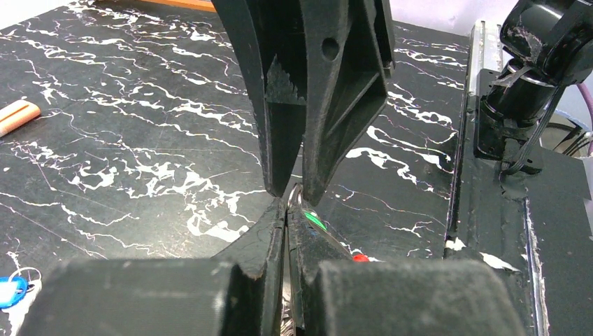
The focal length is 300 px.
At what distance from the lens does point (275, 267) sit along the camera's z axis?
7.6 centimetres

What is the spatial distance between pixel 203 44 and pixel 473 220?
1.459 ft

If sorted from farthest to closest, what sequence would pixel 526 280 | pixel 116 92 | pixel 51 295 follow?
pixel 116 92 → pixel 526 280 → pixel 51 295

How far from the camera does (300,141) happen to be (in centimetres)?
18.7

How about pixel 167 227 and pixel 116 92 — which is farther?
pixel 116 92

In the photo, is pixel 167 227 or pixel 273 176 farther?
pixel 167 227

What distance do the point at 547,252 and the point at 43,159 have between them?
1.612ft

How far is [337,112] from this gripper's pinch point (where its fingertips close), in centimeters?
5.5

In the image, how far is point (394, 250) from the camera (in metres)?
0.26

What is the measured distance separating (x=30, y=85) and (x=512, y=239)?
58.2 cm

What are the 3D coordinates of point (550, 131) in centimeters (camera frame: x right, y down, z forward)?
(34.0, -5.1, 39.0)

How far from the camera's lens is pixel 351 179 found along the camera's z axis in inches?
12.23

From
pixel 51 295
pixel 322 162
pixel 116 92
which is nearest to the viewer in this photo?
pixel 51 295

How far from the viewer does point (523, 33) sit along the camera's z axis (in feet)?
1.02

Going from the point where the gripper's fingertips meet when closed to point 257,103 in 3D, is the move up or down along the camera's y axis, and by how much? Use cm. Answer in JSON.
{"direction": "up", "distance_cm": 5.3}

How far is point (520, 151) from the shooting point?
33.0 cm

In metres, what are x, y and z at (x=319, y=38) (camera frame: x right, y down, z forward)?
(0.011, -0.053, 0.120)

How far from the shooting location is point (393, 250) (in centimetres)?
26.0

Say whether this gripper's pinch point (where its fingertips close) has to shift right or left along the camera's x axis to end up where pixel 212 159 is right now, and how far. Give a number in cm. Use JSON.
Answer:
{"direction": "left", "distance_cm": 8.1}

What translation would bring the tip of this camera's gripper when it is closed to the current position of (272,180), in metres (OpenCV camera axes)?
(-0.008, -0.012, 0.021)

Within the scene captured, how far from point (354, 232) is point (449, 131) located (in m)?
0.20

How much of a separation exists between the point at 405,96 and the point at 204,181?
289mm

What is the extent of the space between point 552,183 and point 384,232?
20.4 centimetres

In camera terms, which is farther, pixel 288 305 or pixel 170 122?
pixel 170 122

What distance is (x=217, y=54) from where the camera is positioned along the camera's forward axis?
1.513ft

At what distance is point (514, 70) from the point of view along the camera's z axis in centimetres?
33.9

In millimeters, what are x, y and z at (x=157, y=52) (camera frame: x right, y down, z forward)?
(-203, -181, 457)
